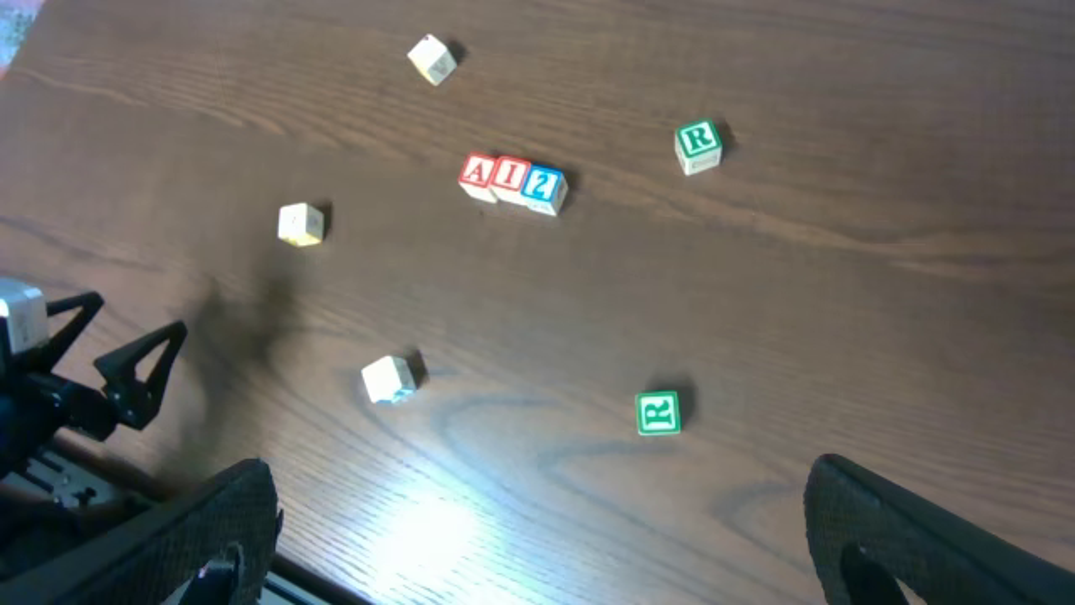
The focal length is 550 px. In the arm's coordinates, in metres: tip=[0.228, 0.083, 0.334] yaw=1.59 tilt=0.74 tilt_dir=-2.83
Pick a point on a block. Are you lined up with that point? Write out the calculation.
Block: at (699, 145)
Spot straight below the gripper: (649, 465)
Error right in the image: about 0.056 m
Error up in the image: about 0.248 m
Image right, in the arm's axes = (cos(yaw), sin(yaw)) = (cos(1.59), sin(1.59)) = (-0.019, 1.000)
Image up, in the arm's axes = (-sin(yaw), cos(yaw)) = (-1.000, -0.019)
Move = error right * image right + error up * image up = 0.056 * (-0.019, 1.000) + 0.248 * (-1.000, -0.019) = (-0.249, 0.051) m
New position = tip + move = (0.228, 0.083) + (-0.249, 0.051) = (-0.021, 0.134) m
Length of the move = sqrt((-0.249)^2 + 0.051^2) = 0.254 m
Lined up (within 0.02 m)? 0.254 >= 0.02, so no
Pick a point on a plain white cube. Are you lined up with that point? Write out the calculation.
Plain white cube: at (387, 375)
Spot straight below the gripper: (649, 465)
Error right in the image: about -0.210 m
Error up in the image: about 0.071 m
Image right, in the arm's axes = (cos(yaw), sin(yaw)) = (cos(1.59), sin(1.59)) = (-0.019, 1.000)
Image up, in the arm's axes = (-sin(yaw), cos(yaw)) = (-1.000, -0.019)
Move = error right * image right + error up * image up = -0.210 * (-0.019, 1.000) + 0.071 * (-1.000, -0.019) = (-0.067, -0.211) m
New position = tip + move = (0.228, 0.083) + (-0.067, -0.211) = (0.161, -0.128) m
Length of the move = sqrt((-0.067)^2 + (-0.211)^2) = 0.221 m
Lined up (within 0.02 m)? 0.221 >= 0.02, so no
